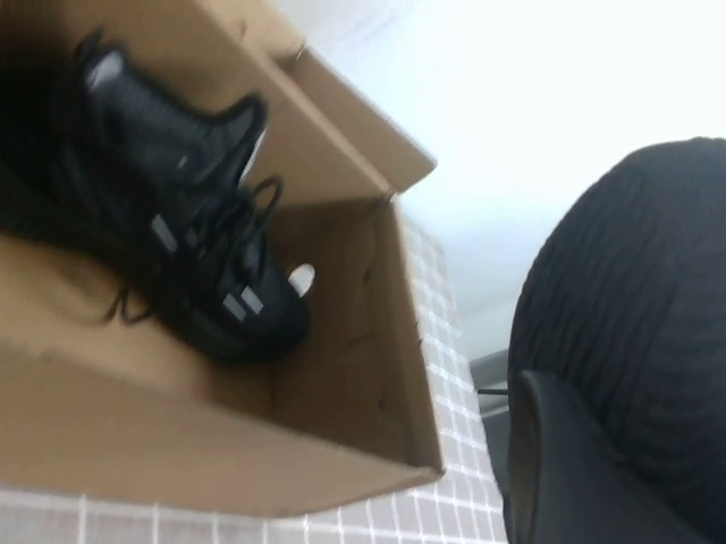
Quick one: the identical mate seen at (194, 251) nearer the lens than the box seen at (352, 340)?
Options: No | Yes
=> Yes
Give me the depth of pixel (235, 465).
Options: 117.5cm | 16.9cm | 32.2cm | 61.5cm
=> 32.2cm
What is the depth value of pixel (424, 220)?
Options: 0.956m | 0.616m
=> 0.956m
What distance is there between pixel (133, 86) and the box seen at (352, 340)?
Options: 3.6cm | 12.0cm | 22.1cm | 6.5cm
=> 22.1cm
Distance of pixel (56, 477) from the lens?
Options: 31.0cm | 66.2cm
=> 31.0cm
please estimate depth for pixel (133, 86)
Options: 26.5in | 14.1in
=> 14.1in
